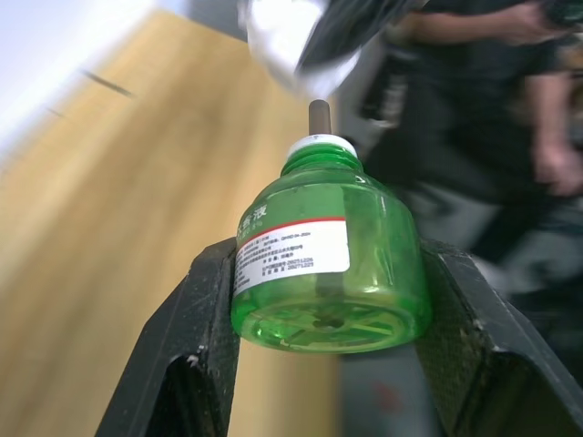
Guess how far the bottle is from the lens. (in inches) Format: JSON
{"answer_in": 2.5}

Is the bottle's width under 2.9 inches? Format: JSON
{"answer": true}

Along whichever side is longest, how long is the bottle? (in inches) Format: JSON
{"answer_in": 2.2}

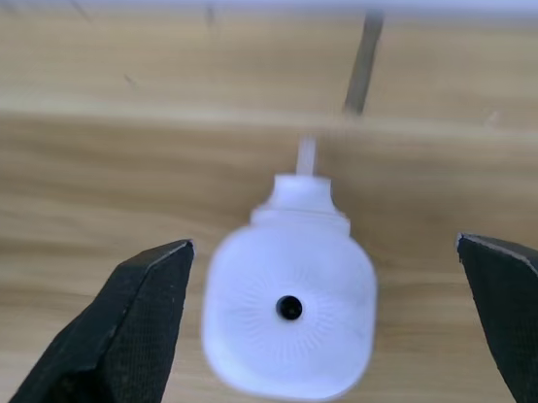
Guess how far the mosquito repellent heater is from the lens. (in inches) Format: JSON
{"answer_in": 4.7}

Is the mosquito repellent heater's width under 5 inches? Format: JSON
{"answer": true}

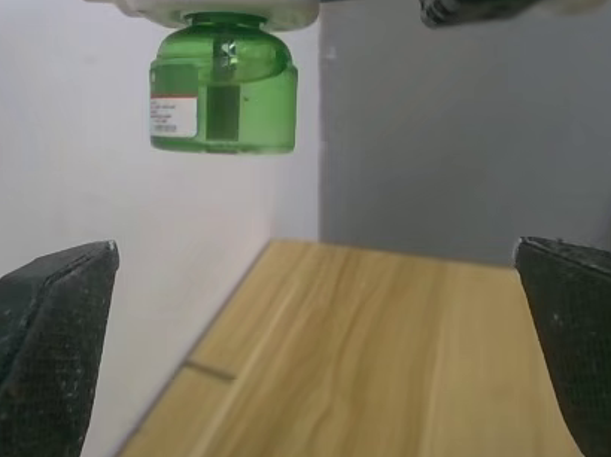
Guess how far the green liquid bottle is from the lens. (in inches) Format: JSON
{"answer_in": 5.5}

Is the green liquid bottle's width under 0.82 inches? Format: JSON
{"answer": false}

